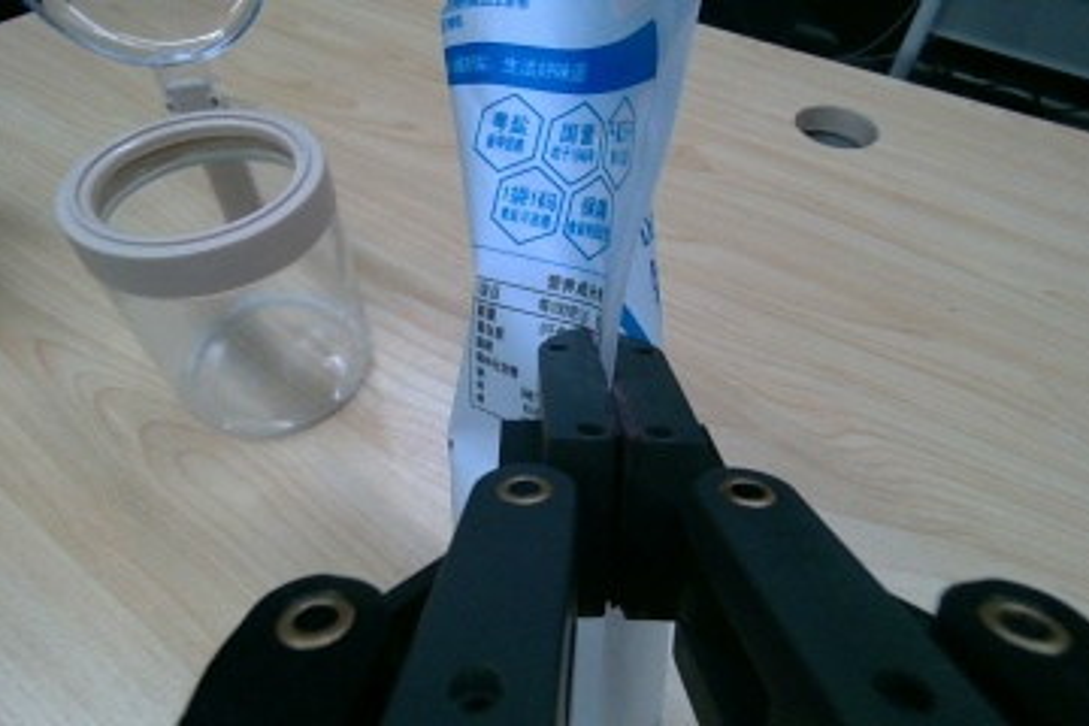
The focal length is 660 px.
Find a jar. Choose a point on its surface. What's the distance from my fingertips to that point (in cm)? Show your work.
Where the fingertips would meet: pixel (592, 413), depth ≈ 11.2 cm
Jar: pixel (195, 207), depth ≈ 23.6 cm
Ahead = object depth - fingertip depth = 23.6 - 11.2 = 12.4 cm
Right of the fingertips ≈ -13.3 cm
Down from the fingertips ≈ -6.5 cm
Total distance = sqrt(ahead^2 + right^2 + down^2) = sqrt(12.4^2 + (-13.3)^2 + (-6.5)^2) = 19.3 cm
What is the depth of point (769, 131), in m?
0.391
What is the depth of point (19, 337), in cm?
27.8
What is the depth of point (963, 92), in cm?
141.8
